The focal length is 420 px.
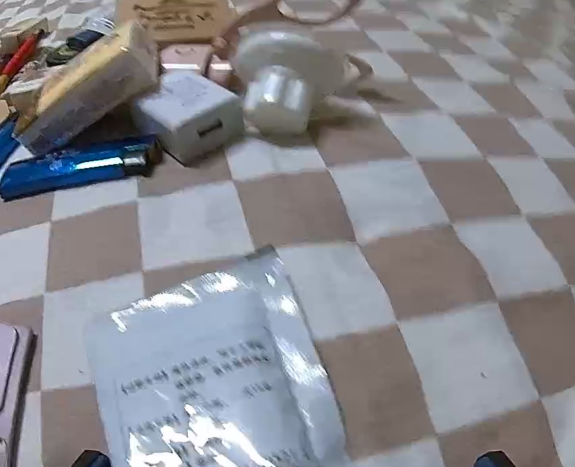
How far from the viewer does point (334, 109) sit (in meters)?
0.22

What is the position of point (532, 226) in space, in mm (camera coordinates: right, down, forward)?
(113, -9, 172)

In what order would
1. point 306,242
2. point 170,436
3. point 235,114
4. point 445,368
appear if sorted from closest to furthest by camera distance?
point 170,436 → point 445,368 → point 306,242 → point 235,114

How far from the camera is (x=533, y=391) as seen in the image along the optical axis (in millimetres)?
118

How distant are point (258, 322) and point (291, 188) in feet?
0.22

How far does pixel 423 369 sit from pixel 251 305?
60 millimetres

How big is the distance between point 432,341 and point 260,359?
5.8cm

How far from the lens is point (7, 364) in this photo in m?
0.12

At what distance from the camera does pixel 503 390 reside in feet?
0.39

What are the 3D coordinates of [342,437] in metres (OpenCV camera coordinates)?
(0.016, 0.059, 0.110)

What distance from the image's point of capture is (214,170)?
186 millimetres

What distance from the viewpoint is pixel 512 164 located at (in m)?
0.20

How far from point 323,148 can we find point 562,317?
5.08 inches

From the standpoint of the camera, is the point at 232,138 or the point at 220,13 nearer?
the point at 232,138

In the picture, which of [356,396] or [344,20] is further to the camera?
[344,20]

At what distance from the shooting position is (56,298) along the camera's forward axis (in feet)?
0.47

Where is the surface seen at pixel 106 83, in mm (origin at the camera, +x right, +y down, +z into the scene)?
(-88, -79, 187)

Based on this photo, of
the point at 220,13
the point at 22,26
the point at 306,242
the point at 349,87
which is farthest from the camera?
the point at 22,26

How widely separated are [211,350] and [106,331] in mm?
40

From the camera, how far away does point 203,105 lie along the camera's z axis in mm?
188

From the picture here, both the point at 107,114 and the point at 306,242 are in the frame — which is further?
the point at 107,114

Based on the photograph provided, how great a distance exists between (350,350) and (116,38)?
194 mm

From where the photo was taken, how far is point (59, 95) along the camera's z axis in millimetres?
182
